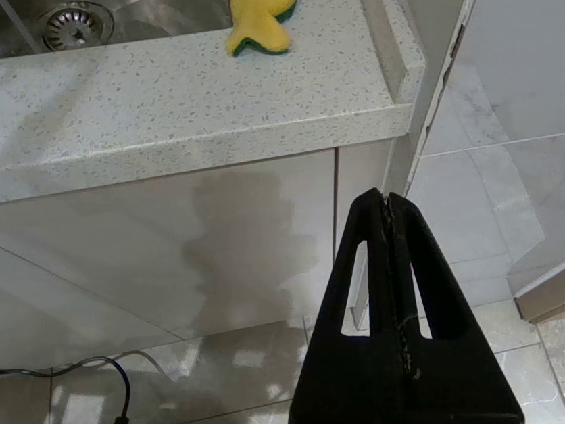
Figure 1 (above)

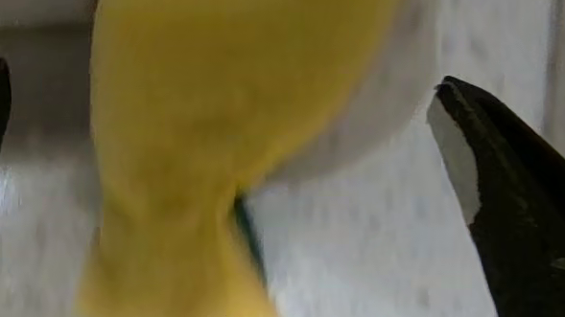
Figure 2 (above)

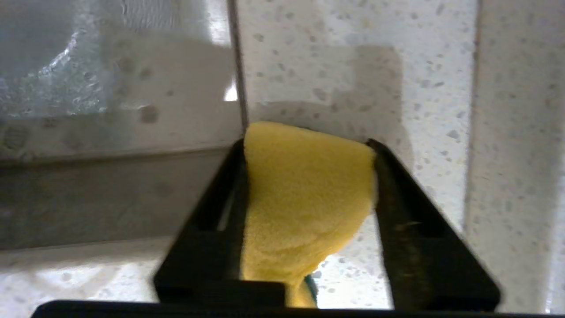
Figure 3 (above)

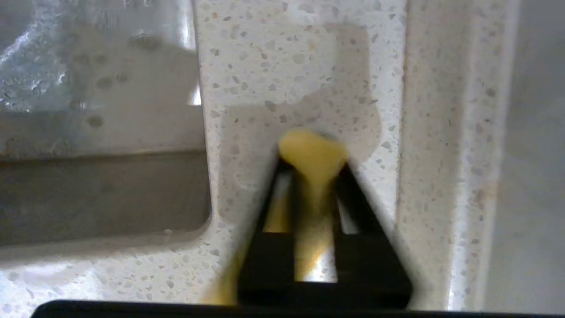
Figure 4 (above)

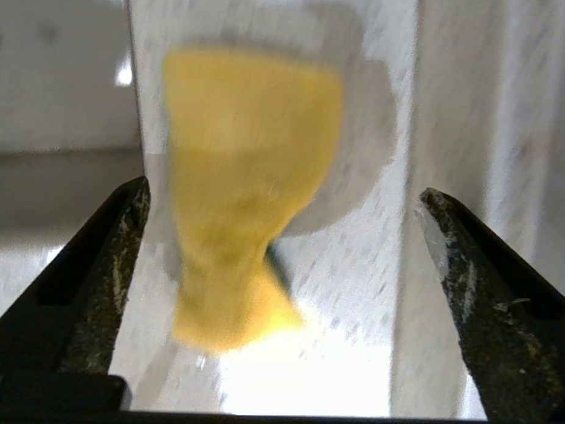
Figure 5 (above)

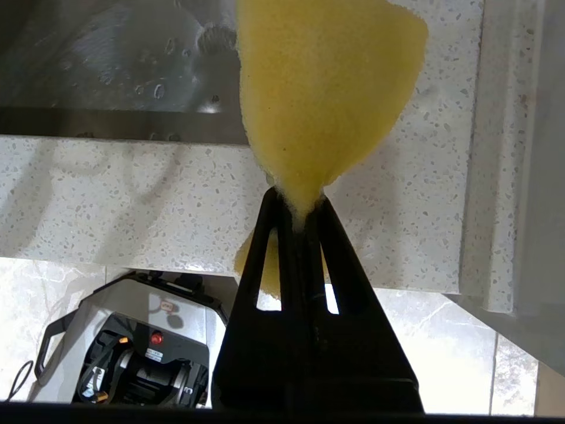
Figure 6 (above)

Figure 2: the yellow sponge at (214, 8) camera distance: 0.121m
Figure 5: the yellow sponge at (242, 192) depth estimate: 0.118m
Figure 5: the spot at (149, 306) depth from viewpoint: 0.138m
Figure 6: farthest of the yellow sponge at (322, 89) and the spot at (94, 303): the spot at (94, 303)
